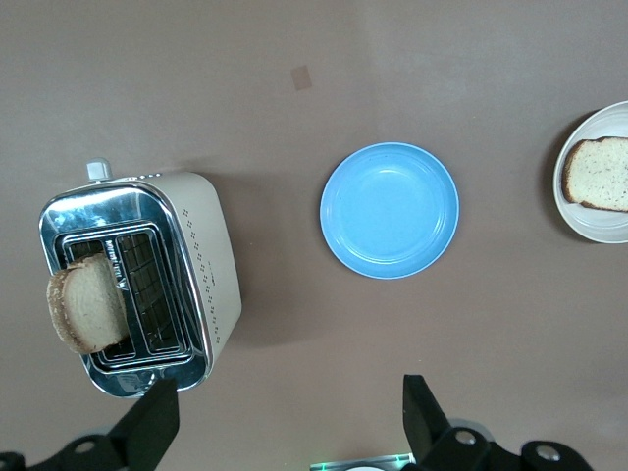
Operator: Would the blue plate at (389, 205) take up more room on the table than the slice at (85, 303)?
Robot: yes
Operator: Does the right half of the photo contain more or less of the toaster at (158, 226) than the left half?
Robot: less
